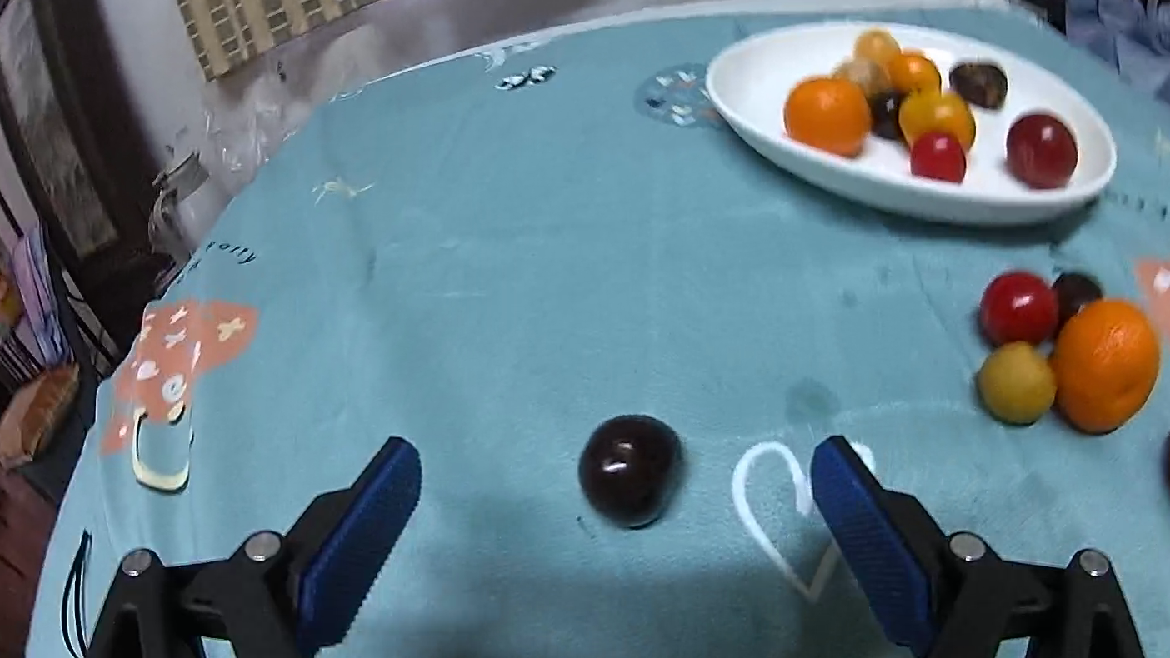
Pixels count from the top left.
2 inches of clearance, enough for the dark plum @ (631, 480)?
yes
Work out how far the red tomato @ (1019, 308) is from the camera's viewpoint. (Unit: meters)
0.14
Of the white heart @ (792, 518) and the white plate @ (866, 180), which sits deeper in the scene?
white plate
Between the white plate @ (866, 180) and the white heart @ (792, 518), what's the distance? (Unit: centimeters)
13
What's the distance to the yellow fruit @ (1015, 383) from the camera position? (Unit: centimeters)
12
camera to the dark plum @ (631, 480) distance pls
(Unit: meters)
0.13
